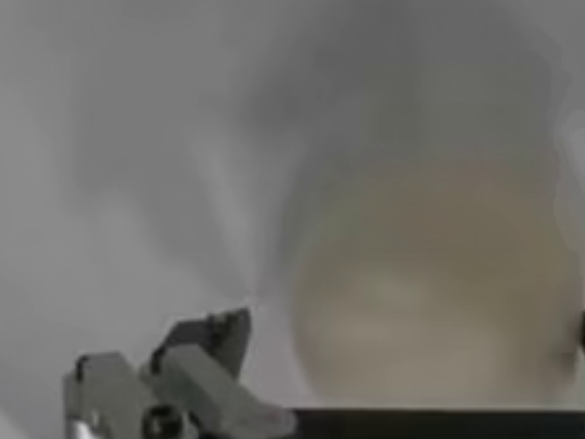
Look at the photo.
Input: Depth of the spot at (356, 124) from the viewer? Spell it out.
Output: twenty-five centimetres
Input: Depth of the spot at (460, 158) from the viewer? Spell it out.
Output: twenty-five centimetres
Input: Depth of the spot at (212, 6) from the viewer? Spell it out.
Output: twenty-four centimetres
Input: Depth of the spot at (191, 56) from the viewer? Spell it out.
Output: twenty-four centimetres
